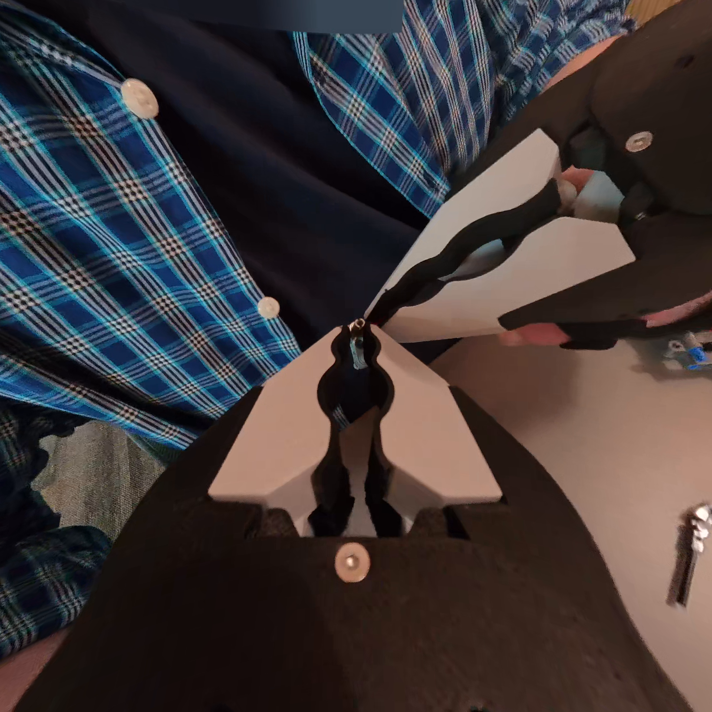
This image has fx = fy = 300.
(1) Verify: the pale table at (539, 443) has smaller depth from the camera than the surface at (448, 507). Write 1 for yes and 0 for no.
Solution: 0
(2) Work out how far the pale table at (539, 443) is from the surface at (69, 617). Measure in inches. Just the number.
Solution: 10.9
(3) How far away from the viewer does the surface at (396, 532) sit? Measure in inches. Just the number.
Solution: 7.4
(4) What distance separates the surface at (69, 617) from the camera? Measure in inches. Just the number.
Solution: 5.8
